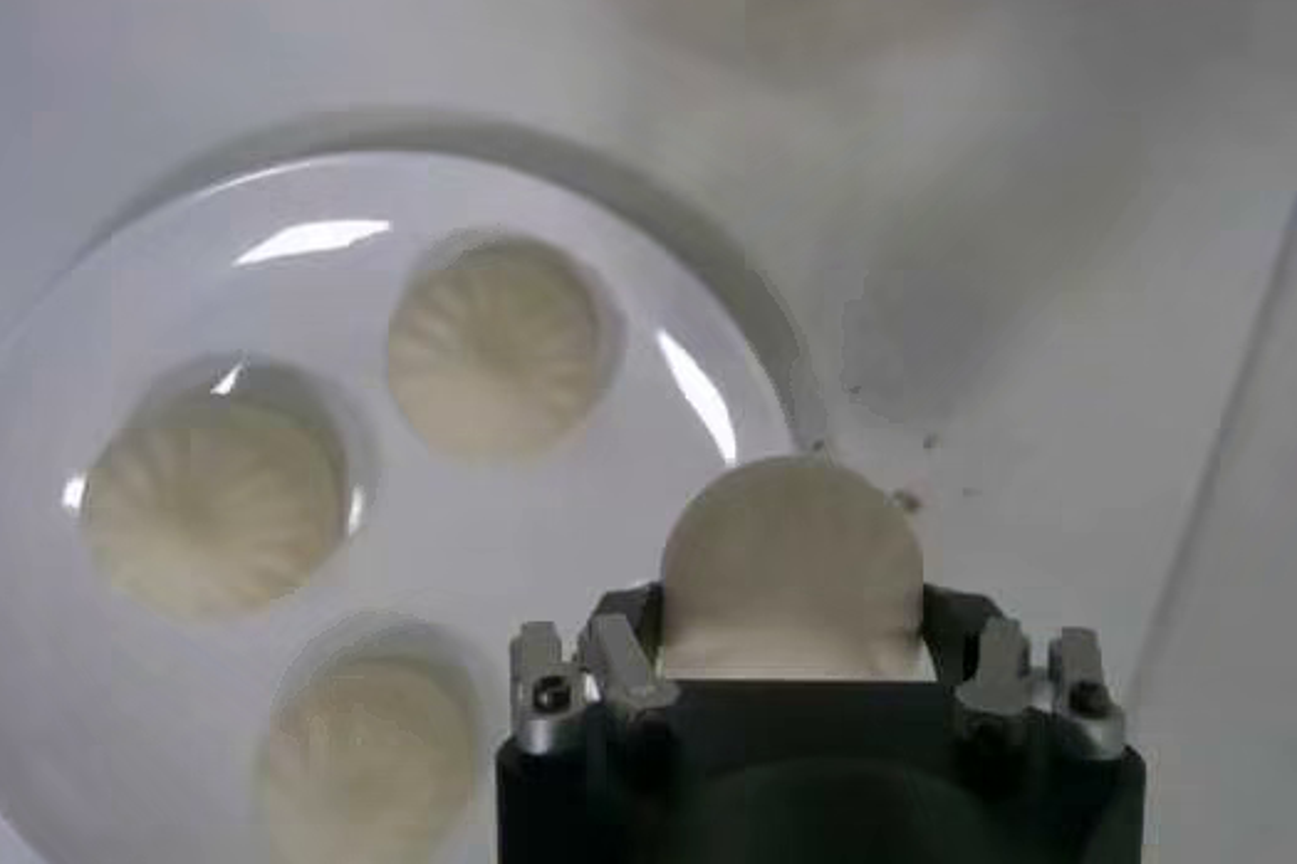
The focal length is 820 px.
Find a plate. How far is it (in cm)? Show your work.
Location: (115, 701)
Opposite edges: (11, 818), (580, 198)
Size in the image = sqrt((580 - 11)**2 + (818 - 198)**2) = 842 px
Actual size ~ 31.9 cm
Depth = focal length * actual size / size in the image = 820 * 31.9 / 842 = 31.1 cm
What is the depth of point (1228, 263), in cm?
40.8
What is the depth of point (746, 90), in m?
0.356
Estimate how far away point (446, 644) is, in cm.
34.2
